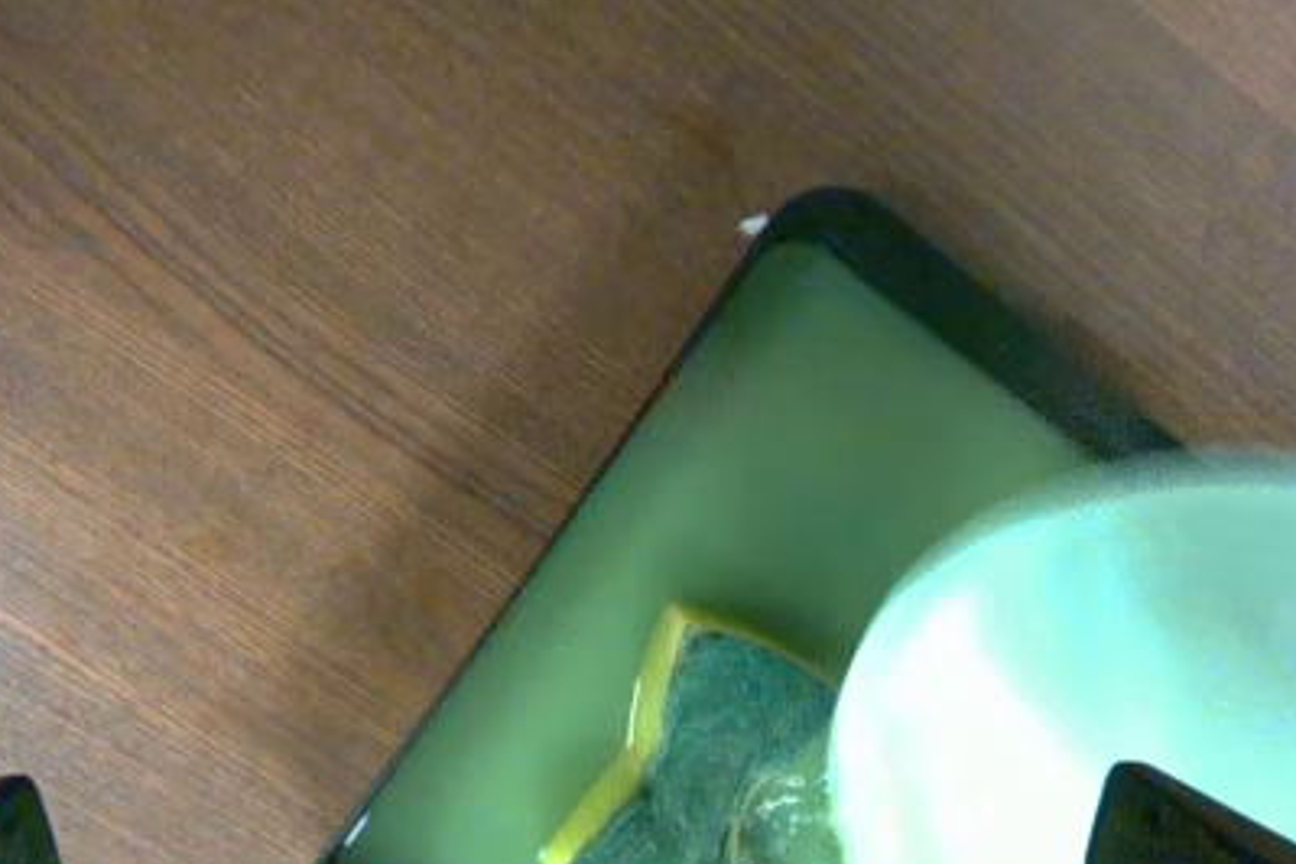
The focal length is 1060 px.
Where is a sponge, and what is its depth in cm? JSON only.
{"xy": [667, 833], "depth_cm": 31.5}
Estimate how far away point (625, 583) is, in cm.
33.0
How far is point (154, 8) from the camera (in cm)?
31.7
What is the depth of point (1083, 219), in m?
0.360
